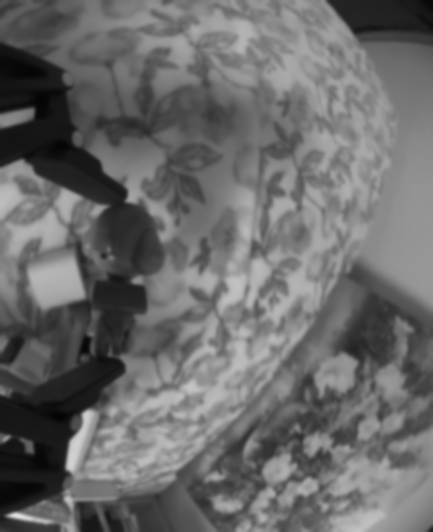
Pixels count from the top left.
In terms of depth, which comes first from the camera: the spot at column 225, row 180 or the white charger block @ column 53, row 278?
Closer: the white charger block @ column 53, row 278
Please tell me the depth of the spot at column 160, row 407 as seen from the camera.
About 11.1 inches.
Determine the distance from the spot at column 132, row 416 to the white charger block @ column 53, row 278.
Straight line: 9.3 inches.
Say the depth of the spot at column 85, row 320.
Estimated at 6.2 inches.
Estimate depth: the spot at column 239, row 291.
10.1 inches.
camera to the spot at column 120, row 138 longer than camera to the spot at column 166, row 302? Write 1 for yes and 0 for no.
0
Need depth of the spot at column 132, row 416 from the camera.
The depth is 10.3 inches.
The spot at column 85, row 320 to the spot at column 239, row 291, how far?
Close to 6.4 inches.
